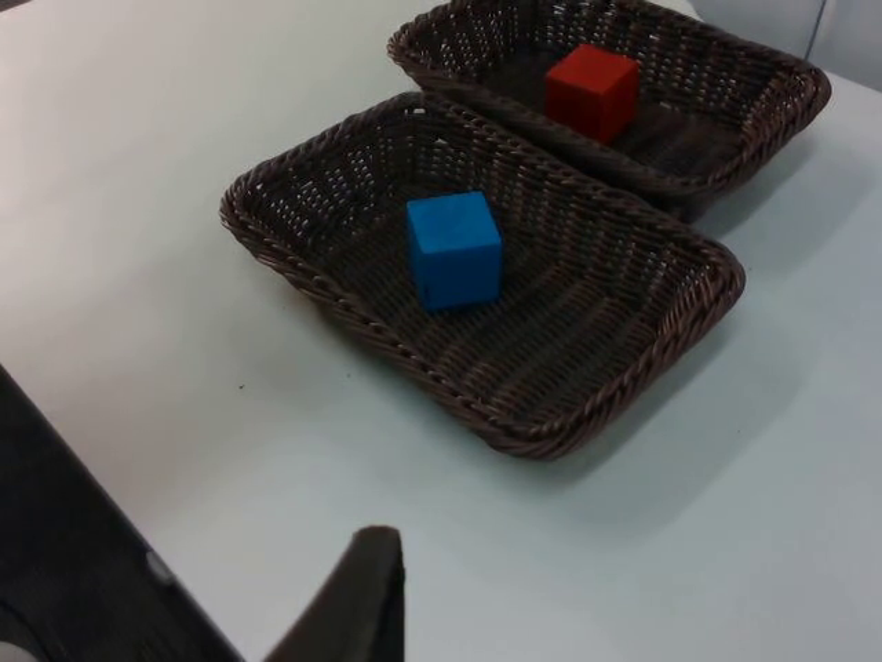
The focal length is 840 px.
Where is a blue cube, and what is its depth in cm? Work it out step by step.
Location: (452, 248)
Opposite edges: (447, 196), (464, 307)
Span in pixels = √((464 - 447)² + (307 - 196)²) = 112 px
Actual span ≈ 7.0 cm
Depth = focal length · actual span / span in pixels = 840 · 7.0 / 112 = 52.5 cm
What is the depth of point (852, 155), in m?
0.652
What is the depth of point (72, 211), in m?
0.627
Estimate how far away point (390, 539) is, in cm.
11.2
